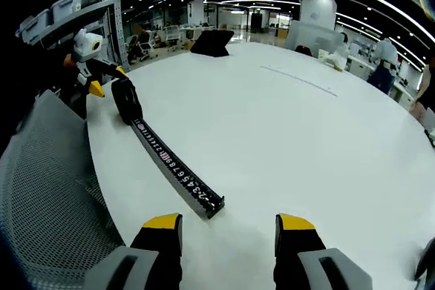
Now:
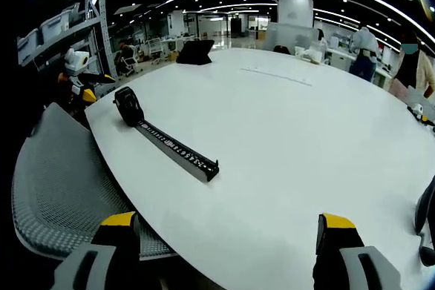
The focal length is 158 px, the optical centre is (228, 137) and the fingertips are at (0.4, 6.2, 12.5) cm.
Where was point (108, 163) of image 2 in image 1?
[96, 167]
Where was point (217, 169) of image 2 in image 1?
[222, 204]
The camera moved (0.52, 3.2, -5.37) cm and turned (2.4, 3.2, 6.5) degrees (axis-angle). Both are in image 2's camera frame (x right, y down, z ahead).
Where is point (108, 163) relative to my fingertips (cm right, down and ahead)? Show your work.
In image 1: (96, 167)
Lens distortion: too large to triangulate
Depth ~ 22.7 cm
Right of the camera ~ -22.1 cm
Down from the camera ~ 4.9 cm
From the fingertips = (right, down, depth) - fingertips = (-22.1, 4.9, 22.7) - (0.4, 6.2, 12.5) = (-22.5, -1.3, 10.2) cm
If I closed now, would that point be between the fingertips? no
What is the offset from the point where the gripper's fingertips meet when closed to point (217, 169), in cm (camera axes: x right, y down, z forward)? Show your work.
In image 1: (222, 204)
Lens distortion: small
Corrected for the turn = (222, 204) rotated by (-2.4, -3.2, -6.5) degrees = (221, 213)
Disparity in y = 213 - 169 = 44 px
Pixels from centre = 213 - 137 = 76 px
Depth = (focal length * move down - pixels from centre * move ahead) / disparity = (158 * 3.2 - 76 * (-5.37)) / 44 = (505.6 - (-408.12)) / 44 = 913.72 / 44 = 20.8 cm
Right of the camera = (x - centre x) * depth / focal length = (217 - 228) * 20.8 / 158 = -1.4 cm
Down from the camera = (y - centre y) * depth / focal length = (169 - 137) * 20.8 / 158 = 4.2 cm
From the fingertips = (right, down, depth) - fingertips = (-1.4, 4.2, 20.8) - (0.4, 6.2, 12.5) = (-1.8, -2.0, 8.3) cm
If I closed now, would that point be between the fingertips? no
